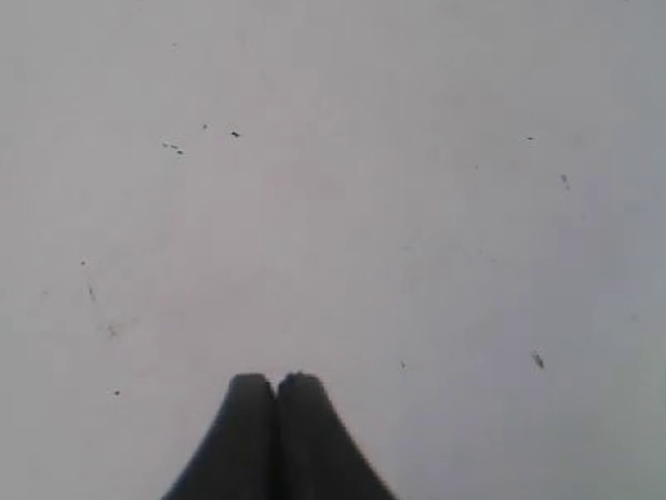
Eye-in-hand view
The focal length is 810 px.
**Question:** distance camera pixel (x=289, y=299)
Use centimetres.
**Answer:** 25.0 centimetres, roughly.

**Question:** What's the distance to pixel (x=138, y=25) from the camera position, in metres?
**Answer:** Its depth is about 0.325 metres.

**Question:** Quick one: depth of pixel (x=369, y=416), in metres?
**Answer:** Close to 0.228 metres.

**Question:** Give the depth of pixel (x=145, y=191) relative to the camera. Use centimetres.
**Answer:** It's about 27.1 centimetres away.

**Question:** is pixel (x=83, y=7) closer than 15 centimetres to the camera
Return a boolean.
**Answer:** False

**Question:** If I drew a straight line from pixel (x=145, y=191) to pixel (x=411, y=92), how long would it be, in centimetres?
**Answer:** Best guess: 11.0 centimetres.

